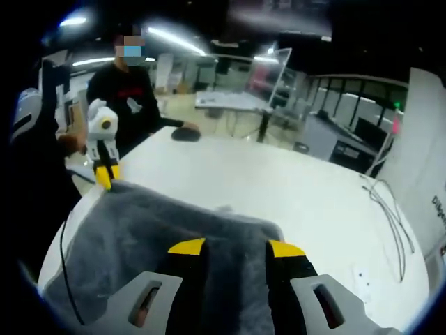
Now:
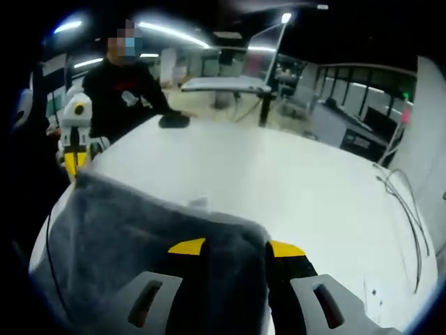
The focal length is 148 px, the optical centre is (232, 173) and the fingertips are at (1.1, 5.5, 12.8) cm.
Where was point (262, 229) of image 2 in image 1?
[277, 227]
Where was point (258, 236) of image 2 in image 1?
[273, 231]
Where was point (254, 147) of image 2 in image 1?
[258, 162]
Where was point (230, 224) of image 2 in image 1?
[252, 223]
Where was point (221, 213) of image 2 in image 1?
[243, 216]
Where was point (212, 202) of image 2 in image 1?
[233, 207]
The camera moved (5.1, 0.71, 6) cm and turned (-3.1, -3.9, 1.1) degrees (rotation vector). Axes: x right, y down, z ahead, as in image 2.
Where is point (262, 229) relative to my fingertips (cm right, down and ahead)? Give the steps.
In image 1: (277, 227)
Lens distortion: too large to triangulate
Depth by eye ≈ 16.2 cm
Right of the camera ≈ 3.5 cm
Down from the camera ≈ 6.6 cm
From the fingertips = (right, down, depth) − fingertips = (3.5, 6.6, 16.2) − (1.1, 5.5, 12.8) = (2.4, 1.1, 3.4) cm
Between the fingers? no
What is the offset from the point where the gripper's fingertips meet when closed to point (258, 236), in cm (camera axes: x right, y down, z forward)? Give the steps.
In image 1: (273, 231)
Lens distortion: too large to triangulate
Depth by eye ≈ 15.4 cm
Right of the camera ≈ 2.9 cm
Down from the camera ≈ 7.1 cm
From the fingertips = (right, down, depth) − fingertips = (2.9, 7.1, 15.4) − (1.1, 5.5, 12.8) = (1.8, 1.6, 2.6) cm
Between the fingers? no
